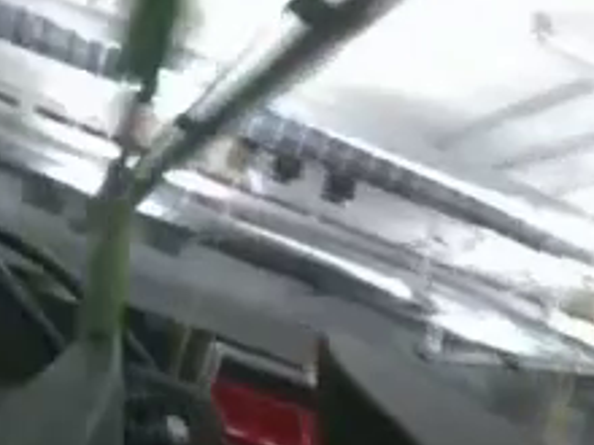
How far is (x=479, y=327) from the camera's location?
203.93 inches

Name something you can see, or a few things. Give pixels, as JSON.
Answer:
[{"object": "green stem", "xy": [125, 184]}]

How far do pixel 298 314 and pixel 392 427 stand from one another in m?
4.941

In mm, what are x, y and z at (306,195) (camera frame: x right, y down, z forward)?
(30, -150, 4934)

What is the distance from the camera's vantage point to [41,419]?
7.6 cm

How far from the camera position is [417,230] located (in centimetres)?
500.0

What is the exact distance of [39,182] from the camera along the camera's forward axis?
15.626 ft

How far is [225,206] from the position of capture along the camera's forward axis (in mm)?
4874

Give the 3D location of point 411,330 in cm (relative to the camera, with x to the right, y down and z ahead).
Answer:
(63.4, 62.6, 527.9)

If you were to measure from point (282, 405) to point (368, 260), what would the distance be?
980 millimetres

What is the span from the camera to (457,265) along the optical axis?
16.969 feet

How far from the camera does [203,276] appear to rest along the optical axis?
4915 mm

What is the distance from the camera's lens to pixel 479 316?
203.71 inches
